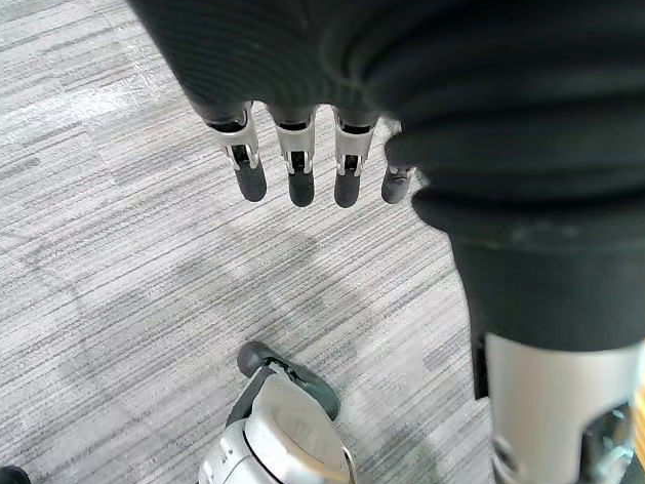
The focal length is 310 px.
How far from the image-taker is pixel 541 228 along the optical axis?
46 mm

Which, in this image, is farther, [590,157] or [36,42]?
[36,42]

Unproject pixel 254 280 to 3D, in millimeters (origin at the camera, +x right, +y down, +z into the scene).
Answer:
(-115, 66, 522)

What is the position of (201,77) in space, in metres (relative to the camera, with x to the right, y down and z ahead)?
(-0.030, -0.040, 0.078)

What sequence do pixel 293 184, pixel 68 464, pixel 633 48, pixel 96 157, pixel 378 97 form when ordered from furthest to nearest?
pixel 96 157, pixel 68 464, pixel 293 184, pixel 378 97, pixel 633 48

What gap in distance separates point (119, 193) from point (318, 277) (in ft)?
1.195

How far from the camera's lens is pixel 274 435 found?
0.190m

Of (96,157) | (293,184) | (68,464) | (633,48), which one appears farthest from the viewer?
(96,157)

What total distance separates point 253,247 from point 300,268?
89mm

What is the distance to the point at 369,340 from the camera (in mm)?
530

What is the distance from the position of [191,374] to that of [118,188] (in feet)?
1.093

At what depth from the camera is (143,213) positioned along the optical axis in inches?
20.73

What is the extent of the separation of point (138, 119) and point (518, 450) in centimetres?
67.6

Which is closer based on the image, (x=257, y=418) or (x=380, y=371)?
(x=257, y=418)

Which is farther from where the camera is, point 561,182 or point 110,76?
point 110,76

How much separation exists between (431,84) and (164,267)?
0.538 metres

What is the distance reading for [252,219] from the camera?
0.551 meters

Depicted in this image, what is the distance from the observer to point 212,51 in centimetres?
6.9

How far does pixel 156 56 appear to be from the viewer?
59.4 centimetres

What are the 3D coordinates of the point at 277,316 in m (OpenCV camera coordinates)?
(-0.076, 0.125, 0.514)

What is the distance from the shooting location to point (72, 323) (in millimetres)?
473

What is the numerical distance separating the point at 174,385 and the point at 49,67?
60.2 cm

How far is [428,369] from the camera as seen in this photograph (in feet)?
1.752
